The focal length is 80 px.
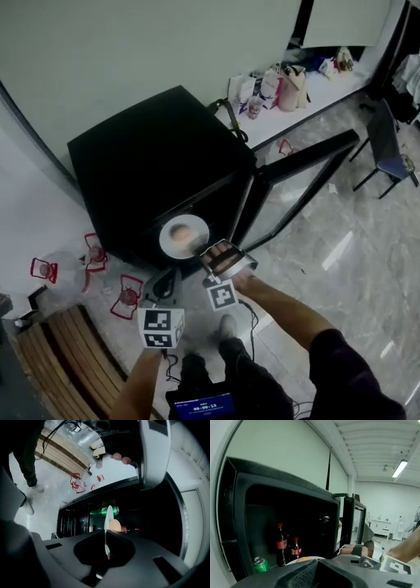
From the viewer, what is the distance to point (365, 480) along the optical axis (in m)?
3.62

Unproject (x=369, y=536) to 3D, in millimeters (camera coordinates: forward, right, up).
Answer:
(1149, 1020, -553)

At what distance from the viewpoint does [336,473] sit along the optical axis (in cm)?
223.3

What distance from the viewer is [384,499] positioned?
9.930 feet

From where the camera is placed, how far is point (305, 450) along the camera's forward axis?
3.827 feet

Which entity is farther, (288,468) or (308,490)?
(288,468)

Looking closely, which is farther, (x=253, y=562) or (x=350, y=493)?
(x=350, y=493)

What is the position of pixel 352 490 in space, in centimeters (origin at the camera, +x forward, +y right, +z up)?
(321.6, 160.5, 64.9)

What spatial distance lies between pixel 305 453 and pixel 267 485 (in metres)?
1.32

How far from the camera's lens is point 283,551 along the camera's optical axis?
0.31 metres

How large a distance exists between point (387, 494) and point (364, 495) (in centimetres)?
120.5

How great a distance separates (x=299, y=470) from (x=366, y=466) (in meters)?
3.10

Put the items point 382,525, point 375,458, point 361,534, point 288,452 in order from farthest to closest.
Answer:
point 382,525 → point 375,458 → point 288,452 → point 361,534

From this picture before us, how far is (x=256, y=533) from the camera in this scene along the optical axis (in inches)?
10.81

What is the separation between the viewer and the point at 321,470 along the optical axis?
1592mm

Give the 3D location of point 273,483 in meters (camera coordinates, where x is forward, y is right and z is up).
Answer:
(0.121, -0.067, 0.035)

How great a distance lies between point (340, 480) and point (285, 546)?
2551 millimetres

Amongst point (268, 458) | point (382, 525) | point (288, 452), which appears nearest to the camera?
point (268, 458)

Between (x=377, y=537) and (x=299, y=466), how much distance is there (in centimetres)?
379.1

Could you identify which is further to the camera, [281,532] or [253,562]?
[281,532]

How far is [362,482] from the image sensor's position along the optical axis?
12.254 feet

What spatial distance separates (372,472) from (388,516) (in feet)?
7.32

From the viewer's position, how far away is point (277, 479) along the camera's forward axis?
0.413 ft
